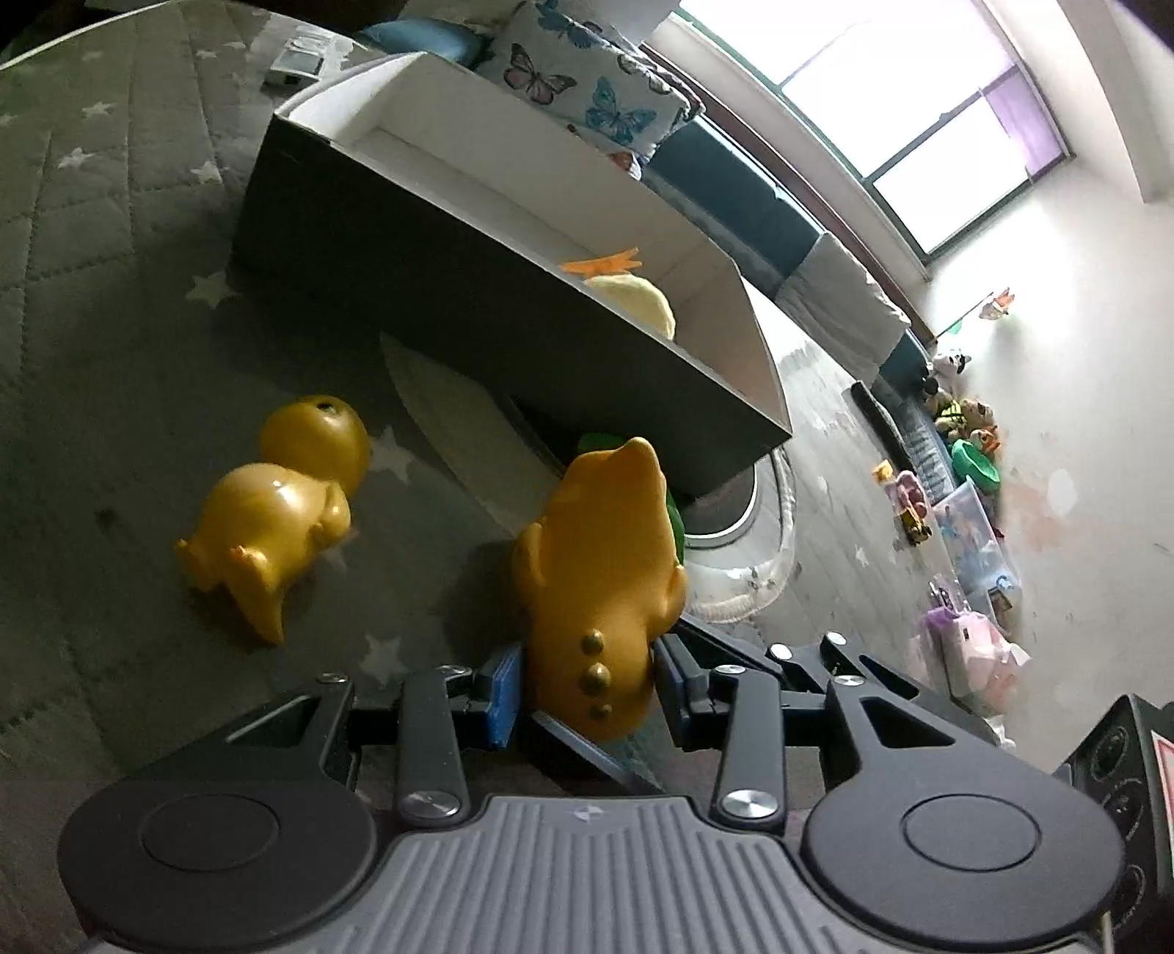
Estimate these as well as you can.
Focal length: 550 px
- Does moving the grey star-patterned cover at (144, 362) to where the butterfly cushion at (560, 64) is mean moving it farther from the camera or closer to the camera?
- Farther
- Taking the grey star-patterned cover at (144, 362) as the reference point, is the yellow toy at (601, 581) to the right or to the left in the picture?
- Right
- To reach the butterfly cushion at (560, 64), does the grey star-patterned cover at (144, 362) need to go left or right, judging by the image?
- Right
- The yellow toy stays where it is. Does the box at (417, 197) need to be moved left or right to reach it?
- Right
